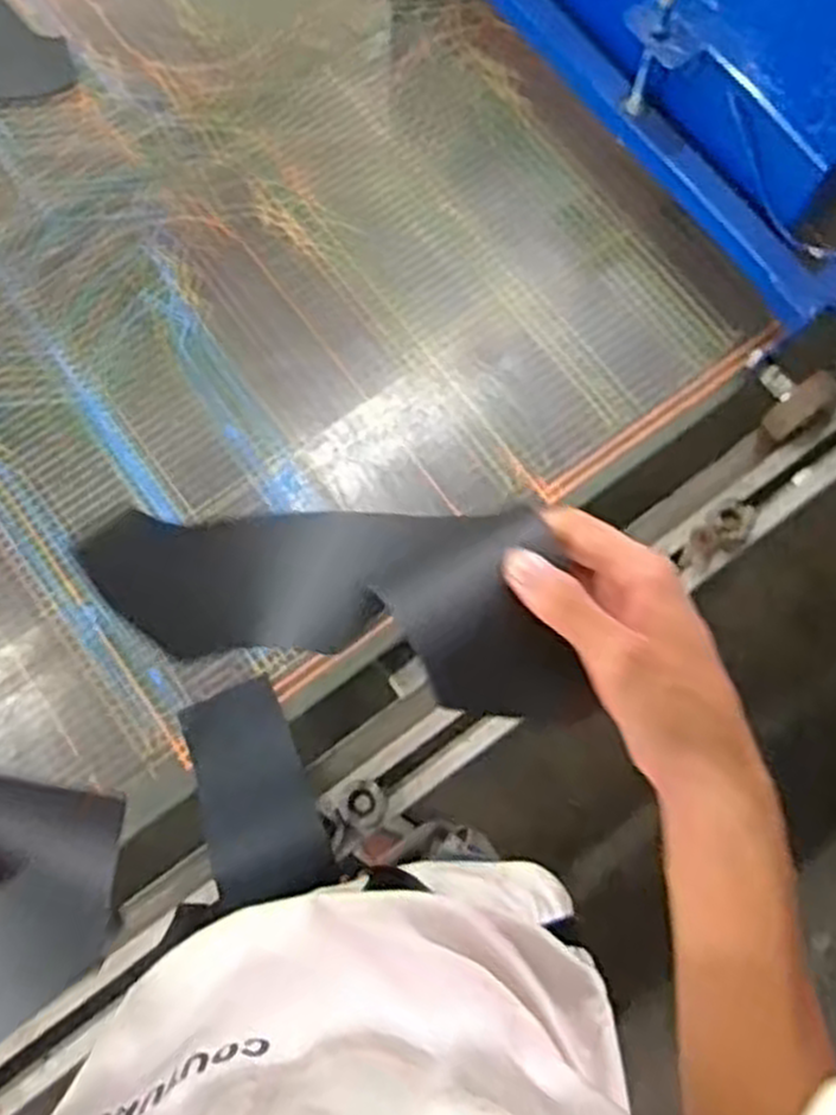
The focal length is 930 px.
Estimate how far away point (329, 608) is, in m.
0.470
